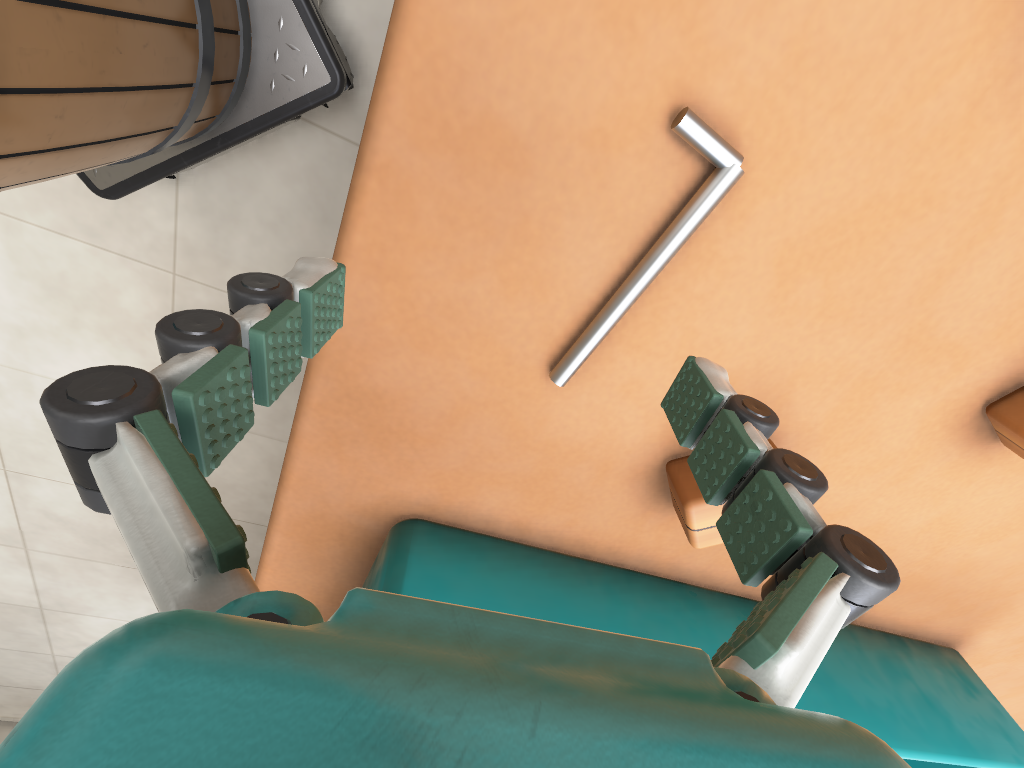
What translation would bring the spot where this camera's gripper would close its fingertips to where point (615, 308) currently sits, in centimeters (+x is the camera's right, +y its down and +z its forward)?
(5.4, -2.5, 8.5)

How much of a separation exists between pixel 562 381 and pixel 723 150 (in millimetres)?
138

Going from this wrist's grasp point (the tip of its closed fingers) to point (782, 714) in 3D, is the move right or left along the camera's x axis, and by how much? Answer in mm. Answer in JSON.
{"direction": "right", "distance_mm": 27}

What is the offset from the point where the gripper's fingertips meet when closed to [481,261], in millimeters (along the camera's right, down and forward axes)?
(-18, -49, 78)

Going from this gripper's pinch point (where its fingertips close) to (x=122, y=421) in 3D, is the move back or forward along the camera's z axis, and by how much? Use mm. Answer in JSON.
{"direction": "back", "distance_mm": 80}

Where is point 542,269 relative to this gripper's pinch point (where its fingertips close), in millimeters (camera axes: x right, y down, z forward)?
(15, -46, 82)

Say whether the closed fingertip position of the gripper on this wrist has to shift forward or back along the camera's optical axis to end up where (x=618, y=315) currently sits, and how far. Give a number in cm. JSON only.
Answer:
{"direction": "forward", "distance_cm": 8.7}

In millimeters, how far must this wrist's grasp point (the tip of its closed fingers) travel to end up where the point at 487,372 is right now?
120

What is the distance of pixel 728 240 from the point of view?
227 millimetres

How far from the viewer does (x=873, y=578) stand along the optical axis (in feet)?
0.272

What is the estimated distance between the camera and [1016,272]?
0.245 m

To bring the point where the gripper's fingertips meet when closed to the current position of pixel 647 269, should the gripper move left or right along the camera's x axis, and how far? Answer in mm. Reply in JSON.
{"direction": "right", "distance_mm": 68}

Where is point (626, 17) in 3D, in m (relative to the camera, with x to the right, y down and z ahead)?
(0.045, -0.146, 0.172)

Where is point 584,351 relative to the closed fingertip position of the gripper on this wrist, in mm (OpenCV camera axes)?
(40, -3, 99)

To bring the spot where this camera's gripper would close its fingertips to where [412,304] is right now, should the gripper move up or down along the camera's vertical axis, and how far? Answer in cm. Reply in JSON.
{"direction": "up", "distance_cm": 2.8}

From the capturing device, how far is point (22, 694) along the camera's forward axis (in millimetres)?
2117

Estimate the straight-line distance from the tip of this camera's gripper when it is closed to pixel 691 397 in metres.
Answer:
0.061

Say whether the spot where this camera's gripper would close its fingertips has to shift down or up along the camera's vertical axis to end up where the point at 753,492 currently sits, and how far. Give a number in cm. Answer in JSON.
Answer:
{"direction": "down", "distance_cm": 4.2}
